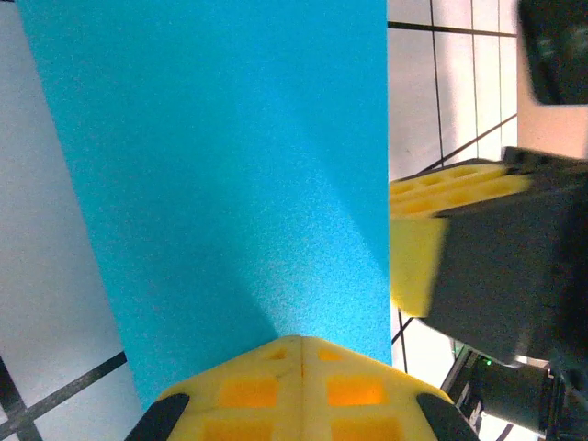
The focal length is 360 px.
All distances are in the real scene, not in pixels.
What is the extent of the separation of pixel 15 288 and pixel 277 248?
0.07 m

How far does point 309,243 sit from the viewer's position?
0.09 meters

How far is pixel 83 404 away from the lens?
0.10 meters

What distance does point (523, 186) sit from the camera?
108 mm

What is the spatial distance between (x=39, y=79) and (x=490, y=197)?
129 mm

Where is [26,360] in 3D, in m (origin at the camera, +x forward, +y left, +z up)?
(0.092, 0.068, -0.035)

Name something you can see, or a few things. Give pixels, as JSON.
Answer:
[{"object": "paper", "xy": [231, 165]}]

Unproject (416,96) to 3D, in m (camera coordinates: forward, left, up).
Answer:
(0.255, -0.088, 0.089)

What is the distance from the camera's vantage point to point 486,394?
366 mm

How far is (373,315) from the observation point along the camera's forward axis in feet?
0.35

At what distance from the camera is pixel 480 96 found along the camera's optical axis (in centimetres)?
36.9

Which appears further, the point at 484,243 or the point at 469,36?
the point at 469,36

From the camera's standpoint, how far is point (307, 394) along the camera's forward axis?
0.06 m

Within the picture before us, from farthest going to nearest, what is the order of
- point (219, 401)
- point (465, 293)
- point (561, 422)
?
1. point (561, 422)
2. point (465, 293)
3. point (219, 401)

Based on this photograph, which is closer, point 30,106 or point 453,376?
point 30,106

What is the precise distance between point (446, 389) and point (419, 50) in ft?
0.96

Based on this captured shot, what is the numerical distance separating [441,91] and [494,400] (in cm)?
30.4

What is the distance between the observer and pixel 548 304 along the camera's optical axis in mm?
110
